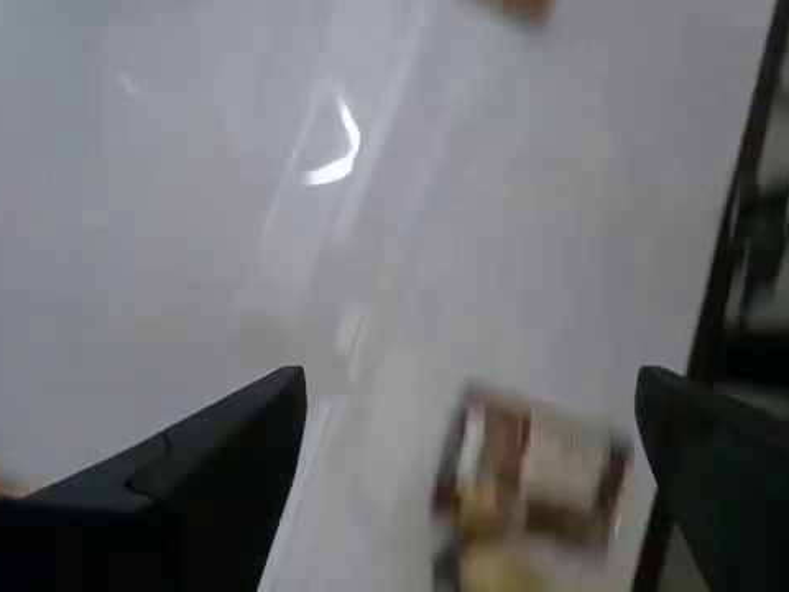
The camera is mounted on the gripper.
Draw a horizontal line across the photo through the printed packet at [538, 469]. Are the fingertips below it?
no
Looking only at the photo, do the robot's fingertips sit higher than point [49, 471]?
yes
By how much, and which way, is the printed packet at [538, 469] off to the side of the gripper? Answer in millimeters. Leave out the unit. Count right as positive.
59
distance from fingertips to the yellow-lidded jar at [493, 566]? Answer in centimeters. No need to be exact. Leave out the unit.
21
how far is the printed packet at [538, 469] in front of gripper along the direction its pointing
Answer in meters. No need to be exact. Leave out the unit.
0.18
